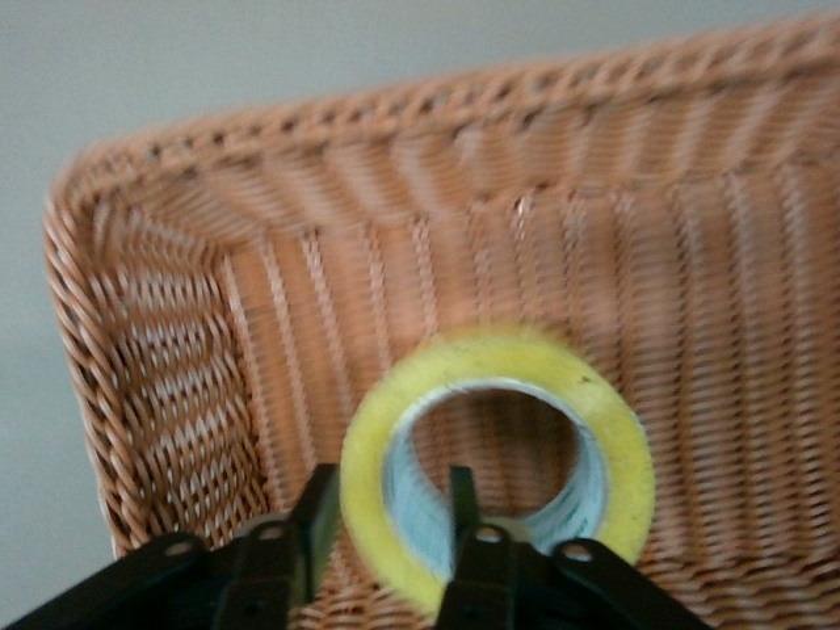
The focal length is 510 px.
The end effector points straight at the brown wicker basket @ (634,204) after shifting 0.101m right and 0.107m up.
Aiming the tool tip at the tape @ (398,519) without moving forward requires 0.001m right and 0.014m down.
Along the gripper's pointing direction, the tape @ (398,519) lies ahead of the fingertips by 0.025m.
